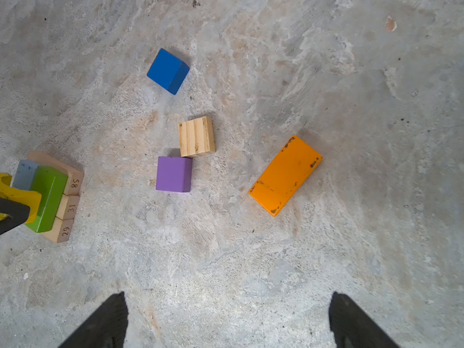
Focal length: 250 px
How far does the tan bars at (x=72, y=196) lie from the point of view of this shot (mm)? Looks like 274 millimetres.
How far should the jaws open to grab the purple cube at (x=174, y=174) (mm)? It measures about 32 millimetres.
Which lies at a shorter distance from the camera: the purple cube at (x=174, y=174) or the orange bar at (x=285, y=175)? Should be the orange bar.
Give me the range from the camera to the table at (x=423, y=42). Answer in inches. That's 7.3 inches.
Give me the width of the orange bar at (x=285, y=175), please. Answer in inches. Probably around 1.1 inches.
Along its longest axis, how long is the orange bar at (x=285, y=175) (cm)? Around 5.8 centimetres long.
